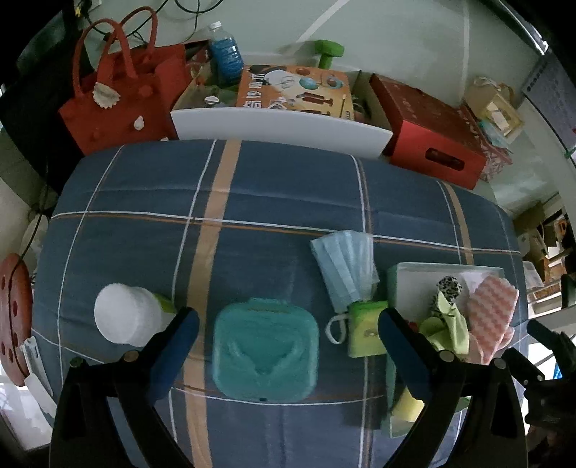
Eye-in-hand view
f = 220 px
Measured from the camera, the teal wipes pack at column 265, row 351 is 15.3 cm away.
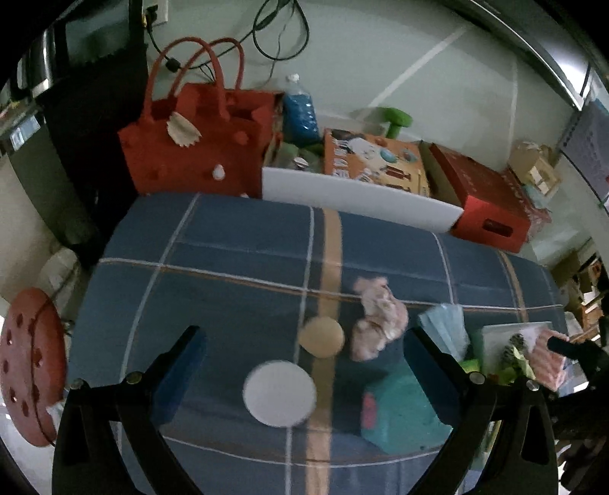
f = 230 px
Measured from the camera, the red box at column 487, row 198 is 44.6 cm away.
